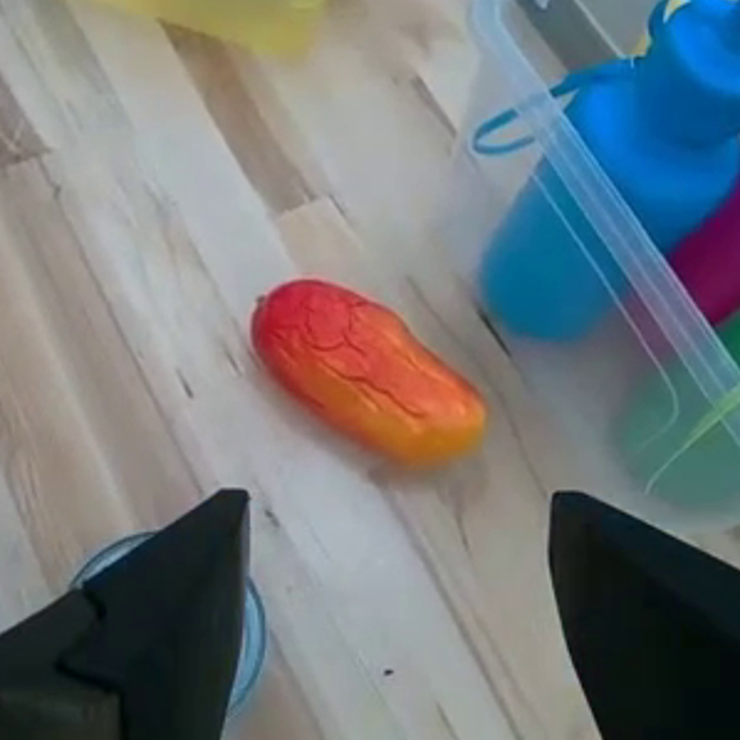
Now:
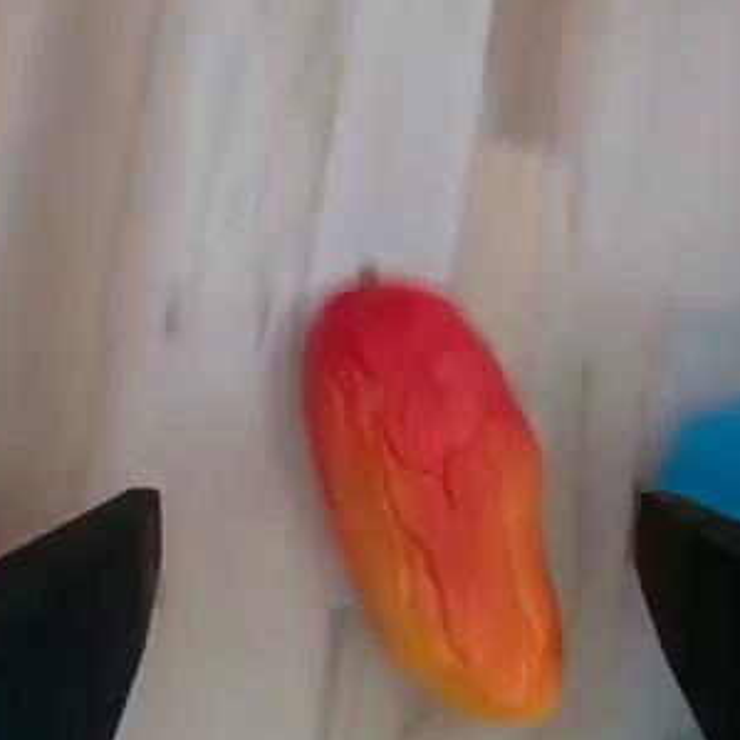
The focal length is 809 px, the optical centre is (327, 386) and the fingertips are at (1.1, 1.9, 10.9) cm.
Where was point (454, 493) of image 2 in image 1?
[359, 347]
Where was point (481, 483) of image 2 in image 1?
[369, 335]
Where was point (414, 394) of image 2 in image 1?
[309, 319]
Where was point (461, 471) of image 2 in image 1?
[355, 335]
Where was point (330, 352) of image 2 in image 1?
[265, 337]
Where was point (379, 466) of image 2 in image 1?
[316, 359]
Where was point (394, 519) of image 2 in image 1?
[340, 377]
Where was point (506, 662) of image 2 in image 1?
[442, 404]
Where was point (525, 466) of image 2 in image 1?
[385, 316]
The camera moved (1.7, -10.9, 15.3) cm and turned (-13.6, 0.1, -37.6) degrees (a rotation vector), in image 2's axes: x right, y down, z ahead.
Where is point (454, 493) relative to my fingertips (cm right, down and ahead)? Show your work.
Same point in image 1: (359, 347)
Lens distortion: small
With the camera's turn undone = (359, 347) rotated by (13.6, -0.1, 37.6) degrees = (439, 191)
Parallax in y = 191 - 493 = -302 px
Pixels from centre = 191 - 386 = -195 px
Depth = (focal length * move down - pixels from centre * move ahead) / parallax = (809 * (-10.9) - (-195) * 15.3) / (-302) = (-8818.1 - (-2983.5)) / (-302) = -5834.6 / (-302) = 19.3 cm
Right of the camera = (x - centre x) * depth / focal length = (454 - 327) * 19.3 / 809 = 3.0 cm
Down from the camera = (y - centre y) * depth / focal length = (493 - 386) * 19.3 / 809 = 2.6 cm
Offset = (right, down, depth) - fingertips = (3.0, 2.6, 19.3) - (1.1, 1.9, 10.9) = (1.9, 0.7, 8.4) cm
Is that point where the fingertips would close? no
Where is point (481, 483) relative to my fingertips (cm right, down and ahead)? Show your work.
Same point in image 1: (369, 335)
Lens distortion: small
With the camera's turn undone = (369, 335) rotated by (13.6, -0.1, 37.6) degrees = (455, 188)
Parallax in y = 188 - 483 = -295 px
Pixels from centre = 188 - 386 = -198 px
Depth = (focal length * move down - pixels from centre * move ahead) / parallax = (809 * (-10.9) - (-198) * 15.3) / (-295) = (-8818.1 - (-3029.4)) / (-295) = -5788.7 / (-295) = 19.6 cm
Right of the camera = (x - centre x) * depth / focal length = (481 - 327) * 19.6 / 809 = 3.7 cm
Down from the camera = (y - centre y) * depth / focal length = (483 - 386) * 19.6 / 809 = 2.4 cm
Offset = (right, down, depth) - fingertips = (3.7, 2.4, 19.6) - (1.1, 1.9, 10.9) = (2.6, 0.5, 8.7) cm
Is that point where the fingertips would close? no
